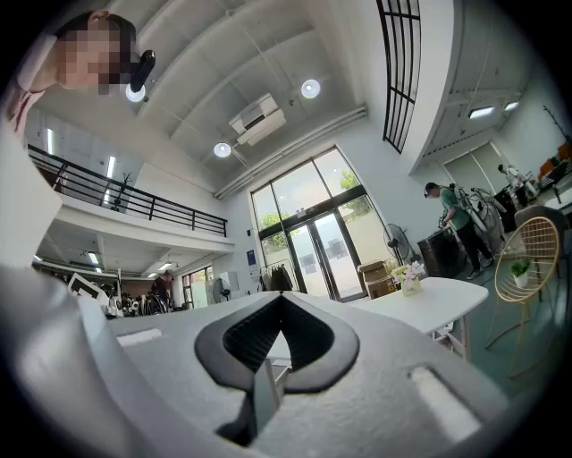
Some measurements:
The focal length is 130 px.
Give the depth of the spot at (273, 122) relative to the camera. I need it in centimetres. approx. 340.2 cm
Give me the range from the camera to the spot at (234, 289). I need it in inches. approx. 155.6 in
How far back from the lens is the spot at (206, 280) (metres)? approx. 5.264 m
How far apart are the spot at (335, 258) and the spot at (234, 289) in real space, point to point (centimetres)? approx. 319.1 cm
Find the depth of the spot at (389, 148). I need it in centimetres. approx. 280.8 cm
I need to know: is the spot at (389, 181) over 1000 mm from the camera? yes
